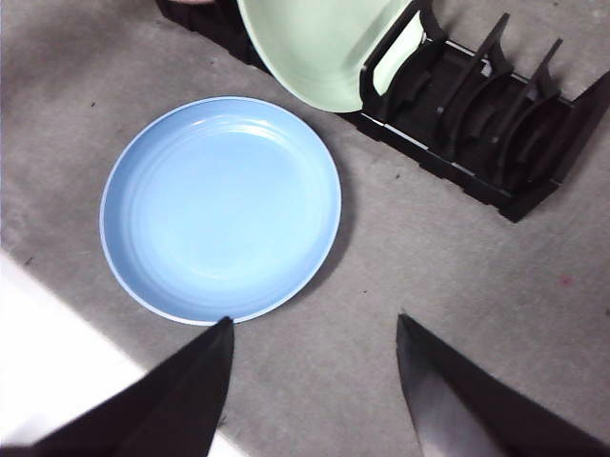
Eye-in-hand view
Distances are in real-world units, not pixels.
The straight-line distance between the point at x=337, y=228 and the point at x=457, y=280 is 10.6 centimeters.
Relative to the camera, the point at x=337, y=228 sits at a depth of 36.9 centimeters.
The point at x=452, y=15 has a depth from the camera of 42.5 centimeters.
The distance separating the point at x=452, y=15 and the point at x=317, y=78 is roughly 17.1 centimeters.
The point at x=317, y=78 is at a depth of 35.7 centimeters.
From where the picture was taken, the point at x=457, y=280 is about 34.9 centimeters away.
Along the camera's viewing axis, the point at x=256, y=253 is 36.2 centimeters out.
